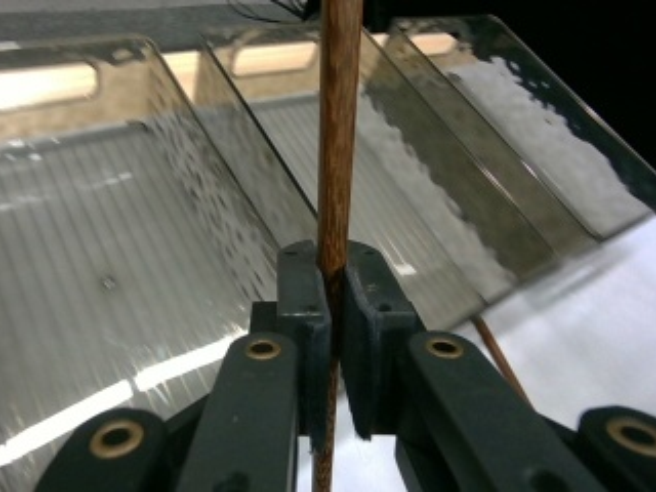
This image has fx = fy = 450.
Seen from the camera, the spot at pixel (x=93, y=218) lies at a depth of 28.5 cm.
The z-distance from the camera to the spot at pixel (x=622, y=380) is 37.9 cm.
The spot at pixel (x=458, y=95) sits 38.5 cm from the camera.
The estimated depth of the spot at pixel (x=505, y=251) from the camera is 33.8 cm.
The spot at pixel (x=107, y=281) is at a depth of 26.6 cm.
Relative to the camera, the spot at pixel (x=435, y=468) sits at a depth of 6.6 cm.
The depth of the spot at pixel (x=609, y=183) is 44.6 cm.
